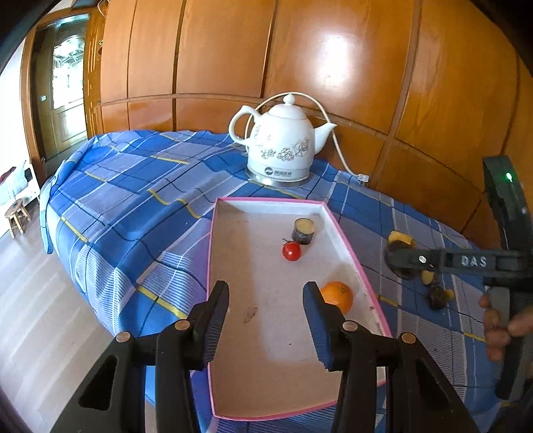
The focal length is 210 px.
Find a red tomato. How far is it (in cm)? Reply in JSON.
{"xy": [291, 251], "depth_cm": 26.5}
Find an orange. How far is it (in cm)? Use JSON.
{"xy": [338, 296], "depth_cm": 20.1}
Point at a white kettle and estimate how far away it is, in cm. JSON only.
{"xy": [281, 143], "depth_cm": 37.7}
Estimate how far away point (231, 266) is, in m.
0.26
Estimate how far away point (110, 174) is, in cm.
41.7
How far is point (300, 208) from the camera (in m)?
0.35
